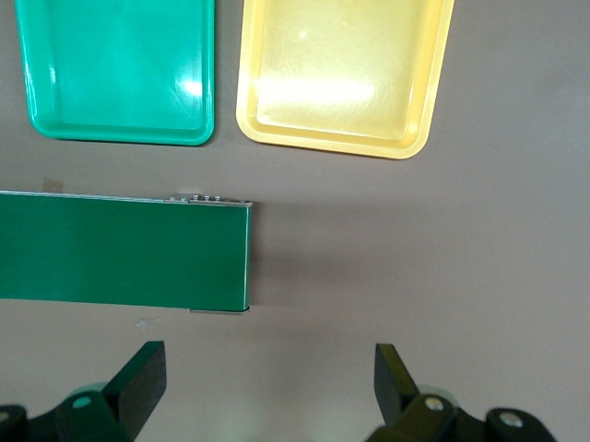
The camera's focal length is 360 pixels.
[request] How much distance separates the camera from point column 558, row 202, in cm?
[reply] 54.0 cm.
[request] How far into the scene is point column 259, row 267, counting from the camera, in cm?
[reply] 56.1 cm.
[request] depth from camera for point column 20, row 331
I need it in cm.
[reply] 58.4 cm.
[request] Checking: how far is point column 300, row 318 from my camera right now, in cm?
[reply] 58.3 cm.
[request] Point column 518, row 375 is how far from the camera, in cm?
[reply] 61.0 cm.
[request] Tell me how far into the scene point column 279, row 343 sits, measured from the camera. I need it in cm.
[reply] 59.3 cm.
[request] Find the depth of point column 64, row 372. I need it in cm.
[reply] 60.3 cm.
